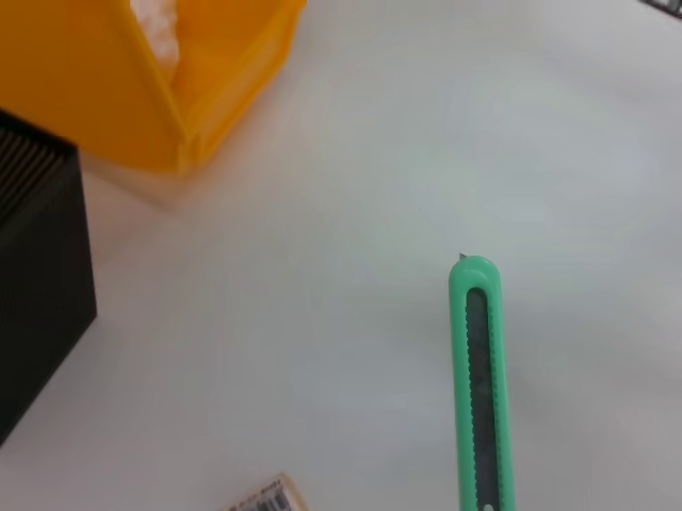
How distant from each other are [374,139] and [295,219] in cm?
8.9

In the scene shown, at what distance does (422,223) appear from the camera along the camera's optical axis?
38.1 centimetres

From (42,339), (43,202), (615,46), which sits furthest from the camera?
(615,46)

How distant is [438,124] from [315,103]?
8.4 centimetres

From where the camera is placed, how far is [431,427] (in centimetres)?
30.7

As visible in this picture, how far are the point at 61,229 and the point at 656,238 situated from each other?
361mm

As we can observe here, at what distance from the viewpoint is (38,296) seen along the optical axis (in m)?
0.23

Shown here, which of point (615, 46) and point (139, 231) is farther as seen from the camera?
point (615, 46)

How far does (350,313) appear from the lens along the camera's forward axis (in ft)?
1.09

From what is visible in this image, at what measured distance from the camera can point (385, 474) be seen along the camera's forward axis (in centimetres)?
28.9

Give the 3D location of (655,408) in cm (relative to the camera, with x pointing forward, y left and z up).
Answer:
(34.5, -17.0, -7.9)

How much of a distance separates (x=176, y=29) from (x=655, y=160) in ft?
1.13

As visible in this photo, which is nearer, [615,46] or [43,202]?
[43,202]

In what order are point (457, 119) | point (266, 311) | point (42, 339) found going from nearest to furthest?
point (42, 339), point (266, 311), point (457, 119)

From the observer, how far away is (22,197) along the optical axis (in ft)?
0.68

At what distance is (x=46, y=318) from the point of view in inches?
9.84

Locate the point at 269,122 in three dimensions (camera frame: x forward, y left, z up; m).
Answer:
(0.398, 0.039, 0.083)

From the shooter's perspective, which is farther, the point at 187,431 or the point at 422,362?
the point at 422,362

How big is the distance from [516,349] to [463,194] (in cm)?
10.7

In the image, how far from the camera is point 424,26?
49.7 cm

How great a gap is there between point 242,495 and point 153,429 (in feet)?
0.15

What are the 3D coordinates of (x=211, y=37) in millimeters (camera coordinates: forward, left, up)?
(403, 75, 136)

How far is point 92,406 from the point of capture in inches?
10.83
